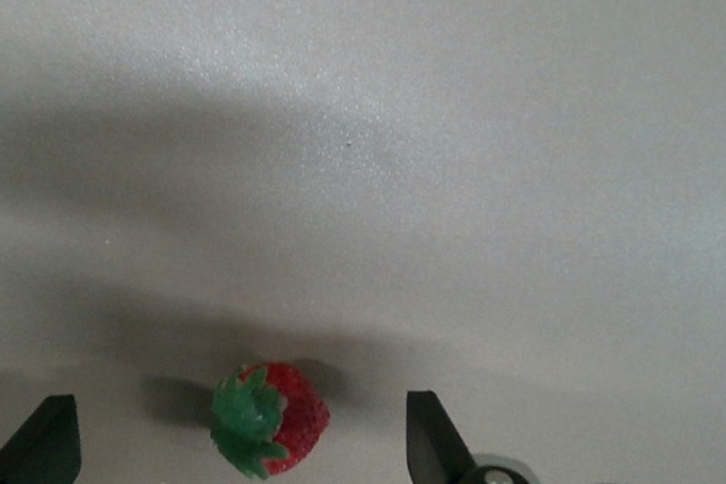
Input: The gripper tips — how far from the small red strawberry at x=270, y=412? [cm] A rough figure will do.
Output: About 1 cm
